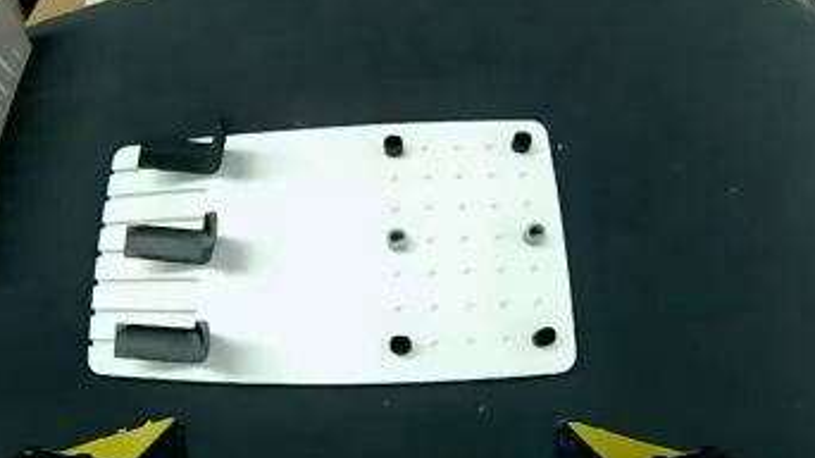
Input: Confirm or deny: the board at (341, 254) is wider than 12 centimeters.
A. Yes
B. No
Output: A
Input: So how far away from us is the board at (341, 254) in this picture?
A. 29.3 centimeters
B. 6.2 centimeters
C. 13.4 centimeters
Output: A
